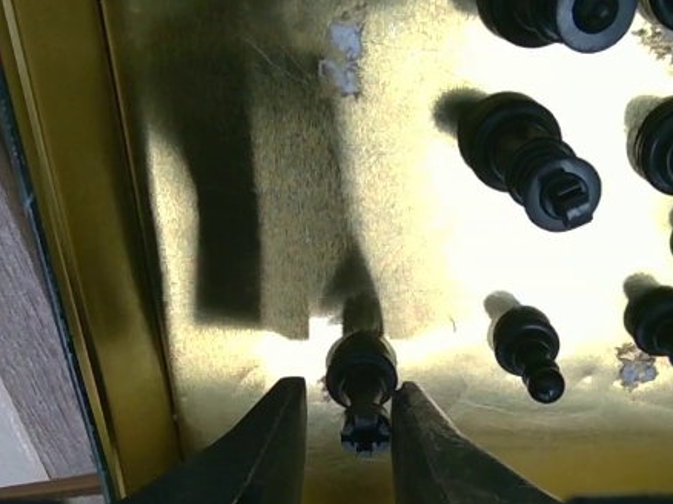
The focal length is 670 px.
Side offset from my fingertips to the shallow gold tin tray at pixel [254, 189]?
My estimate is 1.9 centimetres to the left.
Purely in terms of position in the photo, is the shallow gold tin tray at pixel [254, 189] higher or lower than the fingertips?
In the photo, the shallow gold tin tray at pixel [254, 189] appears higher than the fingertips.
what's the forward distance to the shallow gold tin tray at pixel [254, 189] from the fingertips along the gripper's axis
3.2 centimetres or so.
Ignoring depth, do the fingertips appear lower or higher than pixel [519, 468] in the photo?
The fingertips are higher in the photo.
